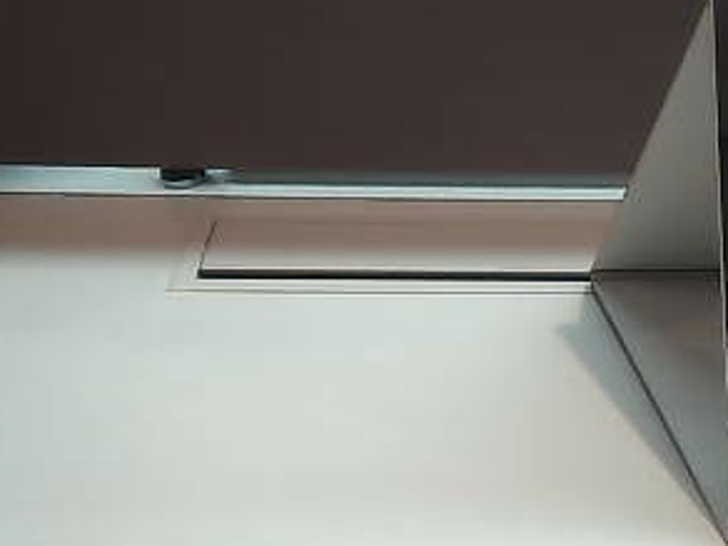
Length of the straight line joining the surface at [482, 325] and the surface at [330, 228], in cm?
15.6 centimeters
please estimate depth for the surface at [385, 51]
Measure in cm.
68.0 centimeters
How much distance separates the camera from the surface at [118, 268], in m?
0.630 meters
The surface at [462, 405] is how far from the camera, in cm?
49.0 centimeters
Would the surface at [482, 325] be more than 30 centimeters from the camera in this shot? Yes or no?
yes
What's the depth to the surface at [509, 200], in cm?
73.0 centimeters
